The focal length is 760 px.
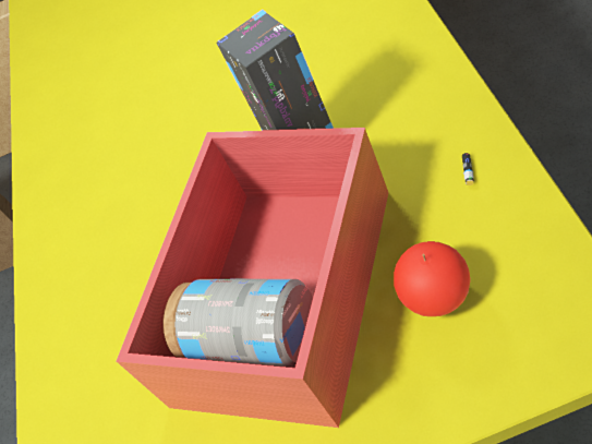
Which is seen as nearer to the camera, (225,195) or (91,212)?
(225,195)

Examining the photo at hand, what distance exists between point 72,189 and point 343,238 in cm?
51.1

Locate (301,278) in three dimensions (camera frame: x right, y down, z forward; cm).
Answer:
(0.6, 6.7, 89.3)

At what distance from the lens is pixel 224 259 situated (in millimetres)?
943

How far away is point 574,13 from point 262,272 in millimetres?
1391

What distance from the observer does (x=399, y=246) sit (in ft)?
2.885

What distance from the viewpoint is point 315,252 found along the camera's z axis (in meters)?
0.909

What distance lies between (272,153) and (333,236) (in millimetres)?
182

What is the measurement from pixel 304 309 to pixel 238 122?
403mm

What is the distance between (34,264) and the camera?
3.459 feet

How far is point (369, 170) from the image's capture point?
2.807ft

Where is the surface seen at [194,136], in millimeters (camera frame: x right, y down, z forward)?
(-147, -123, 1104)

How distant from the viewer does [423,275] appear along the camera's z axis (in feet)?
2.500

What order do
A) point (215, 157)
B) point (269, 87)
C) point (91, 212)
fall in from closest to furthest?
point (269, 87)
point (215, 157)
point (91, 212)

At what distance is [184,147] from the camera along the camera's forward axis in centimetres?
109.7

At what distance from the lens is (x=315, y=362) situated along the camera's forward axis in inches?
28.03

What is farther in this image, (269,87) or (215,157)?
(215,157)

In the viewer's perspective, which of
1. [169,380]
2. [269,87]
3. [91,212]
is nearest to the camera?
[169,380]

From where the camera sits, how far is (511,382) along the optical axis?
743mm

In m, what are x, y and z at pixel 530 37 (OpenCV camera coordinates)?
(0.603, -0.474, 1.918)

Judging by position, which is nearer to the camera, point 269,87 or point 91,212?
point 269,87

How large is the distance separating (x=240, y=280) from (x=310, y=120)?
242mm

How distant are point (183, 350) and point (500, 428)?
32.4cm
